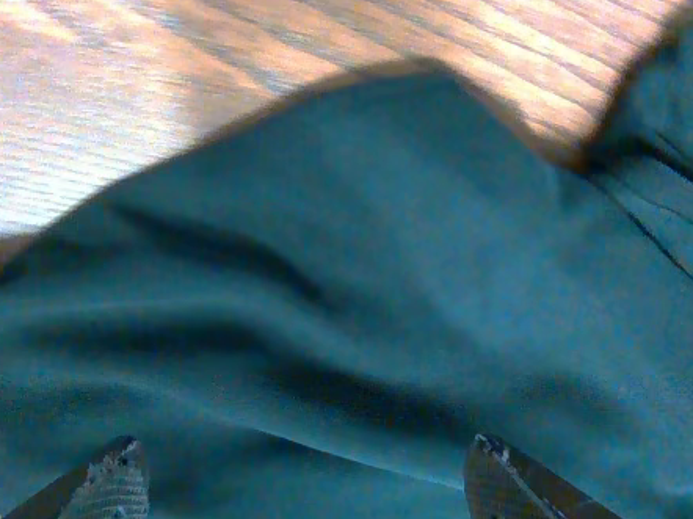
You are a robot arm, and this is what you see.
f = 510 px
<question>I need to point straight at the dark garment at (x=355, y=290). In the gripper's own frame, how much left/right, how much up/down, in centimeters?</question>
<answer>Go 2.2 cm right and 3.7 cm down.</answer>
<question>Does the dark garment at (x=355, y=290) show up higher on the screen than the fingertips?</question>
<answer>Yes.</answer>
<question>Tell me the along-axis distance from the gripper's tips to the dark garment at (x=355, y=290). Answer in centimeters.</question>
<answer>14.3 cm from the fingertips.</answer>
